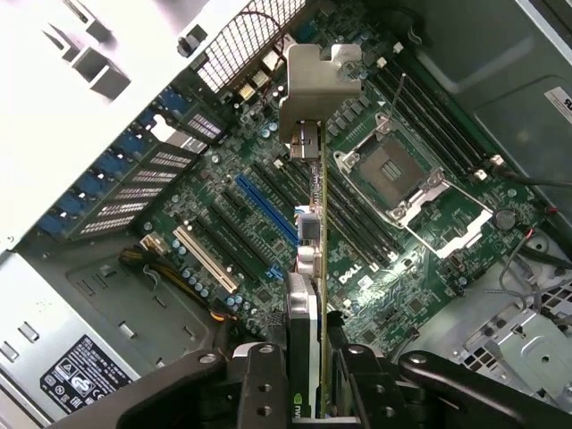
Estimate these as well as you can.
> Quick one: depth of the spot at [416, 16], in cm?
30.1 cm
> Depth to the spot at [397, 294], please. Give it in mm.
365 mm
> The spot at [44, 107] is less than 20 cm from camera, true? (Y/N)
N
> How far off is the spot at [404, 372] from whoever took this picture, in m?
0.098 m
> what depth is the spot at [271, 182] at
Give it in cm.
35.5 cm
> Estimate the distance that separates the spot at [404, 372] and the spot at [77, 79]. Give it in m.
0.430 m
